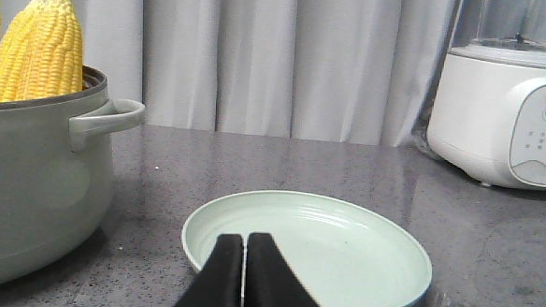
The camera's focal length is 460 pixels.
Operator: If you pull the white plate seen at [362, 267] toward the centre of the photo, on which side of it are you, right or left?
Robot: left
Operator: Turning the photo upside down by spinning it 180 degrees, on which side would the white plate seen at [362, 267] appear, right or left?
Robot: left
Operator: Compared with the right side of the image, does the left side show less or more of the pot seen at [32, 176]?
Robot: more
